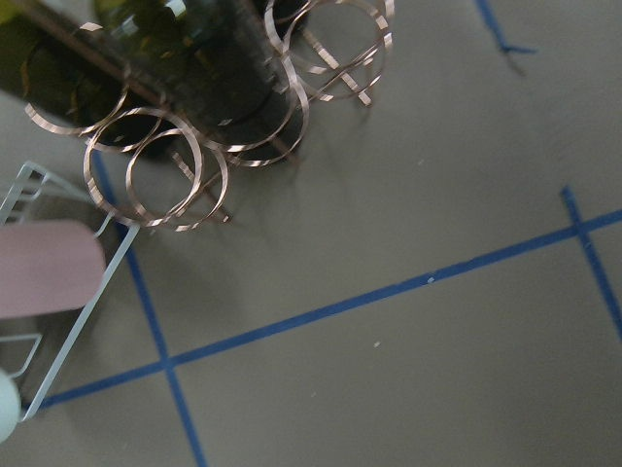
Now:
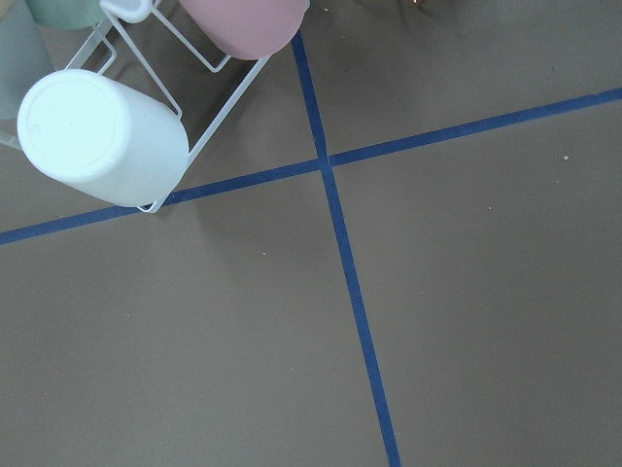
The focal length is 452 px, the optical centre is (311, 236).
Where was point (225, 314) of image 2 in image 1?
out of view
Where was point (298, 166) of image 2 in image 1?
[145, 369]
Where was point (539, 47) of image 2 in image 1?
[343, 244]
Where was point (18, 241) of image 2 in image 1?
out of view
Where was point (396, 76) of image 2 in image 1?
[219, 282]
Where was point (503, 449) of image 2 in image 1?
out of view
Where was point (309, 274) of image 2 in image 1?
[163, 463]
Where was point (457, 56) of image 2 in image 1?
[270, 260]
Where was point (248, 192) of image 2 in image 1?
[106, 394]
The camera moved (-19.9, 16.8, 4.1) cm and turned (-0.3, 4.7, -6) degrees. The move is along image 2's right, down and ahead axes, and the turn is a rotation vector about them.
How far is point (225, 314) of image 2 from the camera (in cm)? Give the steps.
In image 1: out of view, so can't triangulate
Depth ≈ 38.6 cm
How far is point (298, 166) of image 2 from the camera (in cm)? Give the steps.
In image 1: (145, 369)
Lens distortion: small
With the camera's turn undone = (145, 369) rotated by (0.3, -4.7, 6) degrees = (88, 350)
Parallax in x = 88 − 298 = -210 px
Pixels from centre = 88 − 311 = -223 px
Depth = (focal length × move right − pixels from centre × move ahead) / parallax = (452 × (-19.9) − (-223) × 4.1) / (-210) = (-8994.8 − (-914.3)) / (-210) = -8080.5 / (-210) = 38.5 cm
